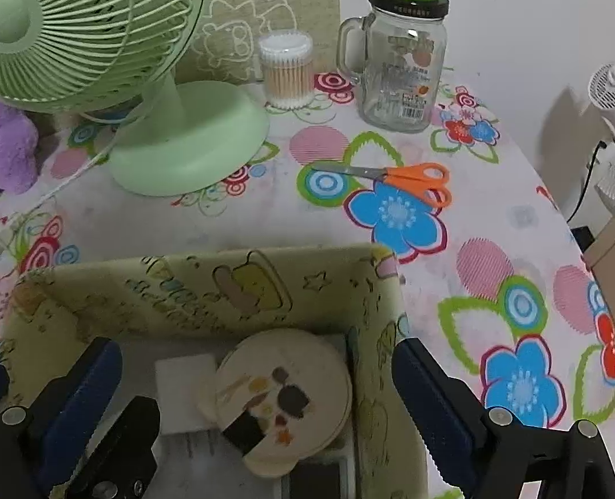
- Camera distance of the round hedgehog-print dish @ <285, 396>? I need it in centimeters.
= 17.2
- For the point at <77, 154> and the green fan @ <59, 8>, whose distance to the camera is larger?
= point at <77, 154>
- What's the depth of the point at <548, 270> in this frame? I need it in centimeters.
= 25.2
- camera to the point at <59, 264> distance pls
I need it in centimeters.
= 26.2
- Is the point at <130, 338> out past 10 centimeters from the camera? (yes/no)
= yes
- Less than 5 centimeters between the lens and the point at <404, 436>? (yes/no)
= no
